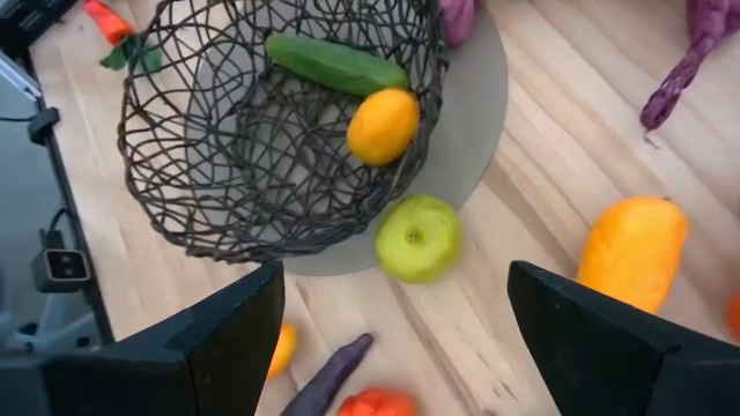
Q1. Please report the distance between the fingertips and the green apple at (420,232). I need it in m.
A1. Estimated at 0.186 metres.

Q2. From the wrist camera view, is the cucumber at (350,71) on the gripper's left side? (Y/N)
A2. Y

Q3. What distance along the pointing axis separates the jaws from the cucumber at (350,71)? I need it in m.
A3. Roughly 0.295 metres ahead of the tips.

